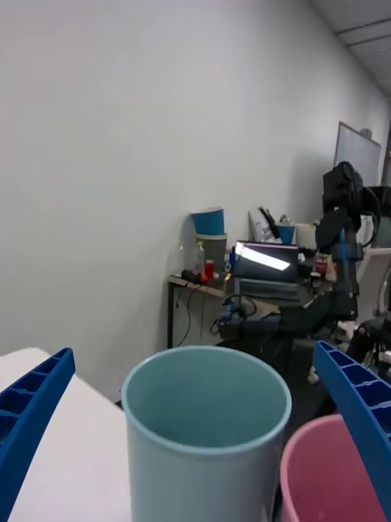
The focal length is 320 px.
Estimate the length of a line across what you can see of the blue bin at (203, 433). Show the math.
Real size ≈ 13.5 cm
Edges: (127, 433), (283, 433)
Apparent size = 283 - 127 = 156 px
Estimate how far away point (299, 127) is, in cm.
286.0
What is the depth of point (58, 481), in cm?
45.1
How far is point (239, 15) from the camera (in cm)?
199.4
